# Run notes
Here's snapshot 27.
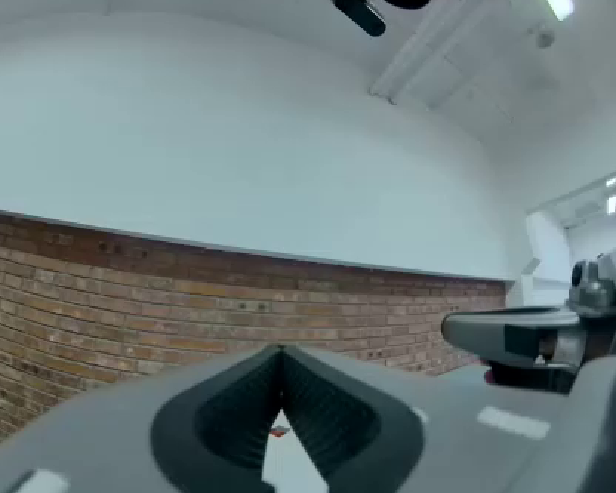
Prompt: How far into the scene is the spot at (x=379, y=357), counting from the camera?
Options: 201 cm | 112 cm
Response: 112 cm

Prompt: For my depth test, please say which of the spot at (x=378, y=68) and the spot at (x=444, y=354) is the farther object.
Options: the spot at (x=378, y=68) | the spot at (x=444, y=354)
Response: the spot at (x=378, y=68)

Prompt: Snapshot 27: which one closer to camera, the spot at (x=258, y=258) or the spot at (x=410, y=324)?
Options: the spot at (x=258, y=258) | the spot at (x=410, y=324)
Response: the spot at (x=258, y=258)

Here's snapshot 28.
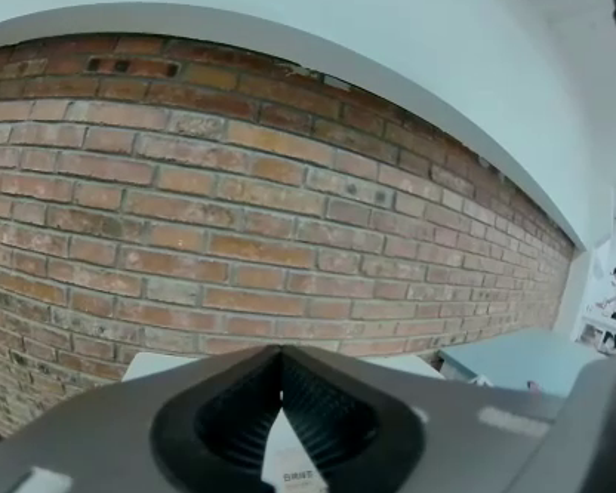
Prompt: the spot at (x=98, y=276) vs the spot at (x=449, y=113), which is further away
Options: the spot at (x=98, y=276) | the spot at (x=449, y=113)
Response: the spot at (x=449, y=113)

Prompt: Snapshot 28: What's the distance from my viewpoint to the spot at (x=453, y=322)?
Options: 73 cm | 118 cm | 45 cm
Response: 73 cm

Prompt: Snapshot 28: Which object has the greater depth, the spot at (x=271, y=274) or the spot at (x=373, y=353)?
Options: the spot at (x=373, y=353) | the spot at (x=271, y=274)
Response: the spot at (x=373, y=353)

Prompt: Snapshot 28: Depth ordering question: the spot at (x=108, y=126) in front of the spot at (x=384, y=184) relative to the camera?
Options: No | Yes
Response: Yes

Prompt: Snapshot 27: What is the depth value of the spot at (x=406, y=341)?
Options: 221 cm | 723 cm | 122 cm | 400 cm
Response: 122 cm

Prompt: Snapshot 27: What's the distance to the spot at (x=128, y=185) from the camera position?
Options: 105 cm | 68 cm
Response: 68 cm

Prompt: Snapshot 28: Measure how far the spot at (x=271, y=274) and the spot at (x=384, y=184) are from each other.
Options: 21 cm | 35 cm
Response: 35 cm

